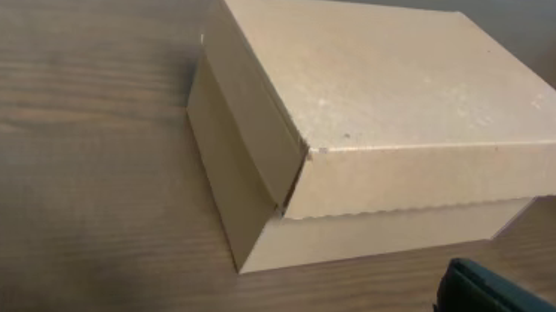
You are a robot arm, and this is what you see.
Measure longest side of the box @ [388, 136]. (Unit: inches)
8.7in
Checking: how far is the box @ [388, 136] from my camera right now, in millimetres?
216mm
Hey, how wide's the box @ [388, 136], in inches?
6.1in
